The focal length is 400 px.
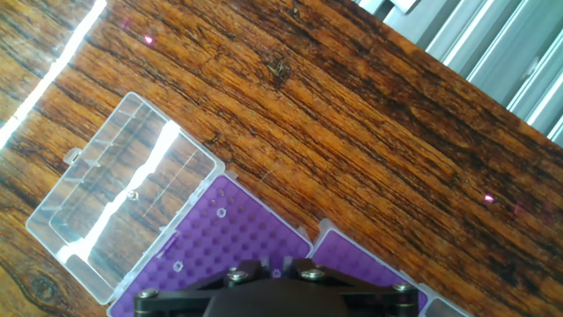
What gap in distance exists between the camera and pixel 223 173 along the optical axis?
0.26 metres

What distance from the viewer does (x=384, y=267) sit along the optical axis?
0.27 metres

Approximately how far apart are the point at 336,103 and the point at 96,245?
0.712 feet

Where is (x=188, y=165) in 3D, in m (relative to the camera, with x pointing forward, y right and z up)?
(0.310, -0.074, -0.008)

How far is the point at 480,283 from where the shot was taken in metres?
0.31

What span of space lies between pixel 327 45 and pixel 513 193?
0.18 meters

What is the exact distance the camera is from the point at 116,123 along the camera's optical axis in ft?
0.99

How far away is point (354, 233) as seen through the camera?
0.31 m

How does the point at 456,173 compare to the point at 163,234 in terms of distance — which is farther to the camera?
the point at 456,173

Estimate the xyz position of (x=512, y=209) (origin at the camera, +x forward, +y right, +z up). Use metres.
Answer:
(0.311, 0.178, -0.042)

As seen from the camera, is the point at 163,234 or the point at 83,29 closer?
the point at 163,234

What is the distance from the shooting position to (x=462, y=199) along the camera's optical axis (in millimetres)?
311

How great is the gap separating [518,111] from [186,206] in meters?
0.26

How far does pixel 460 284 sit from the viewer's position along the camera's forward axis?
0.31 metres

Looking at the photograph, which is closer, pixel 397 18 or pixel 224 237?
pixel 224 237

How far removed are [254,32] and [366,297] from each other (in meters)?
0.24

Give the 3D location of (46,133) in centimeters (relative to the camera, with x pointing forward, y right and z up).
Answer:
(31.1, -18.5, 1.7)

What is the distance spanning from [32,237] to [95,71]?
5.45 inches

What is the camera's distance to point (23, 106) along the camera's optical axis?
311mm

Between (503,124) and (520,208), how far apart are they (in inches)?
2.61

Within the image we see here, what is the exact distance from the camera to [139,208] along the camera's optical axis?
311 millimetres
